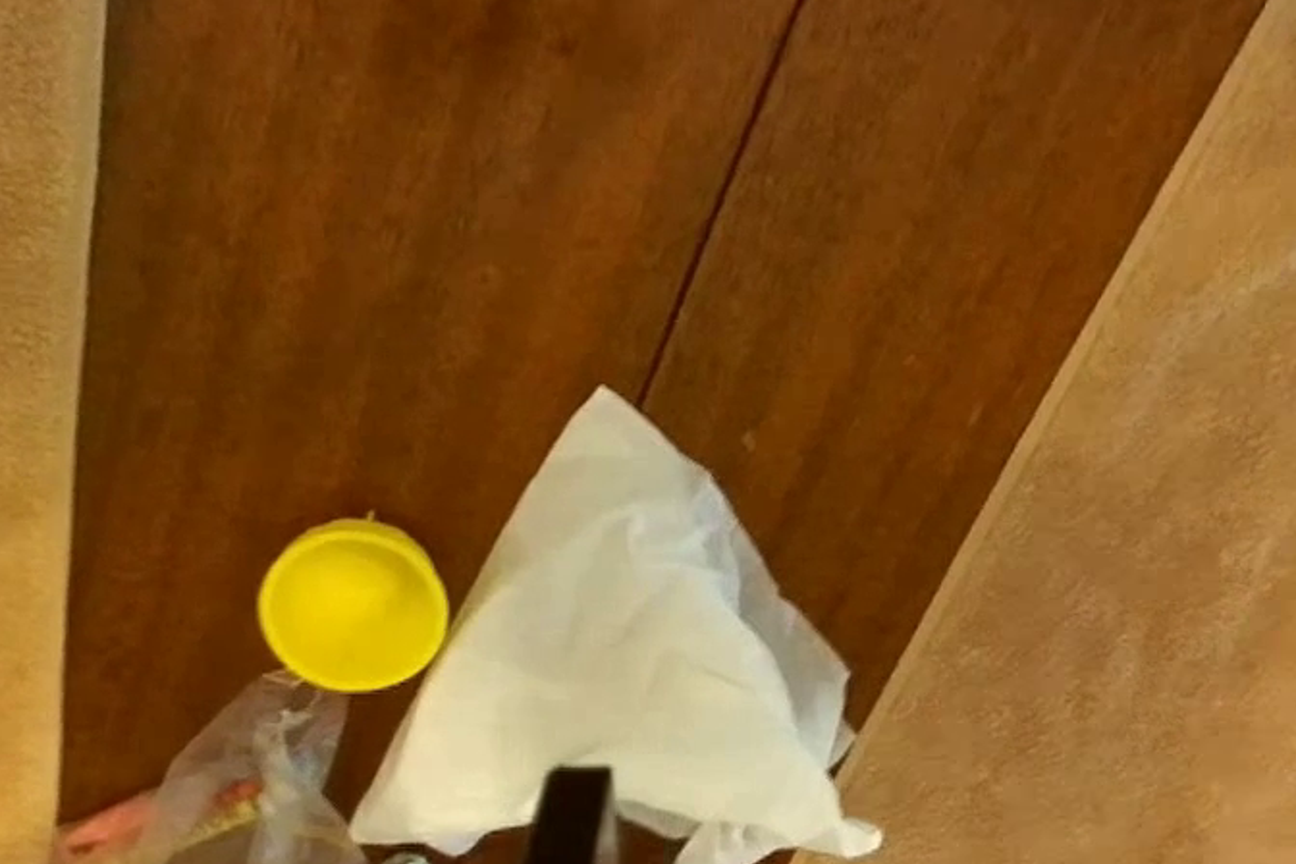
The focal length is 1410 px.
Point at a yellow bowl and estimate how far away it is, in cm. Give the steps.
Location: (353, 606)
Edge pixels: (257, 605), (448, 605)
Size in the image = 448 − 257 = 191 px
Actual size ≈ 6.1 cm
Distance = focal length × actual size / size in the image = 1410 × 6.1 / 191 = 45.0 cm
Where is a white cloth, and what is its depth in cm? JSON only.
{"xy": [631, 656], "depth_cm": 51.6}
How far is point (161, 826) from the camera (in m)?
0.450
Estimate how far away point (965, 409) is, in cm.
50.9
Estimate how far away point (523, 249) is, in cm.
45.6
